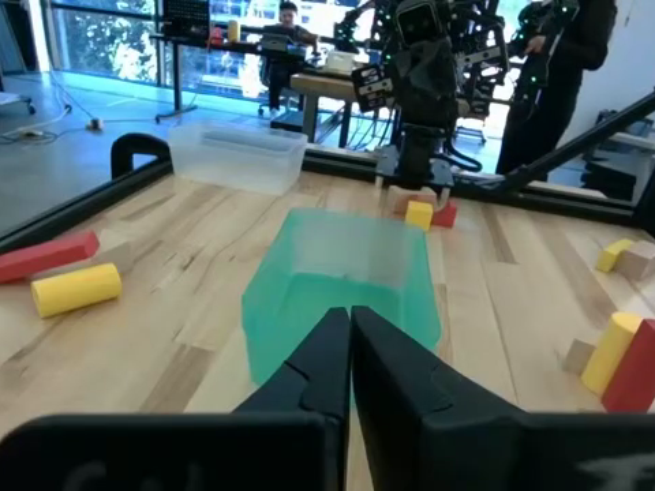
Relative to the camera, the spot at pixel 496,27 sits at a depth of 50 centimeters.
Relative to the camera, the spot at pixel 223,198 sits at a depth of 60 centimeters.
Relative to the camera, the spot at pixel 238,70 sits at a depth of 463 centimeters.
